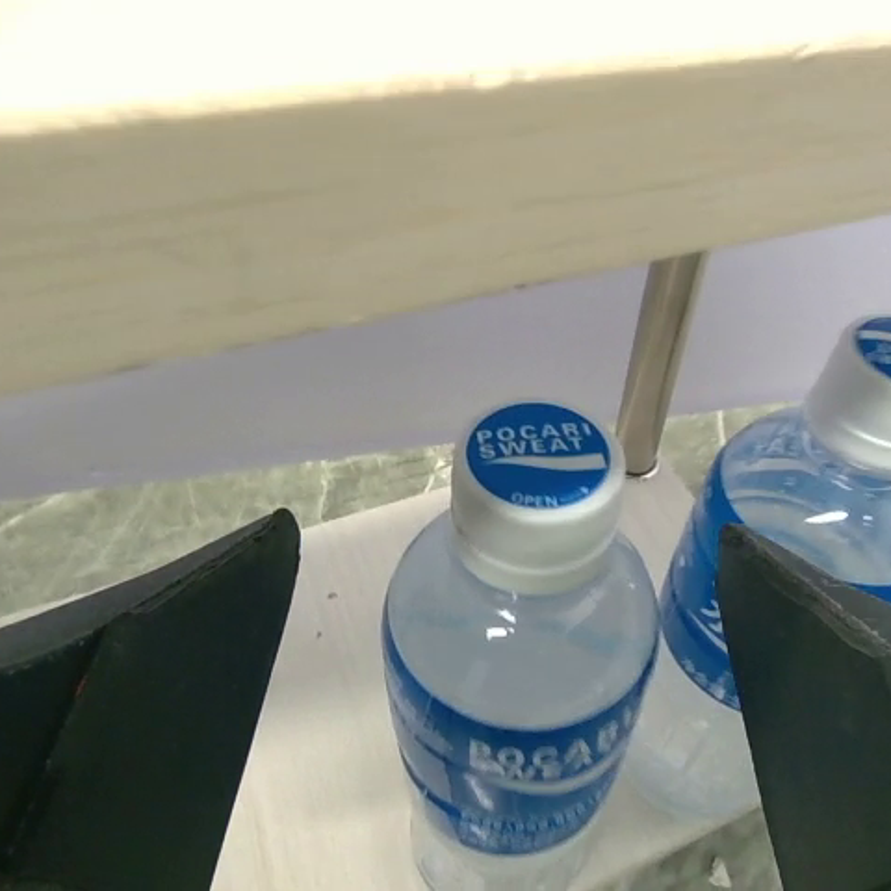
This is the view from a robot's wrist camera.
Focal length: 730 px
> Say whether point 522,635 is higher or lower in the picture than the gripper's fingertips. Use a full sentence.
Point 522,635 is lower in the picture.
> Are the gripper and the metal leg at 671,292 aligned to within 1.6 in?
no
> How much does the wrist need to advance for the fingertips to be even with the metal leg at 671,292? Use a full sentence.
The fingertips would draw level with the metal leg at 671,292 after a forward move of 6.8 in.
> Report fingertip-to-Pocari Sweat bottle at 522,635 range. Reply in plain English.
Straight-line range from the fingertips to the Pocari Sweat bottle at 522,635: 0.8 in.
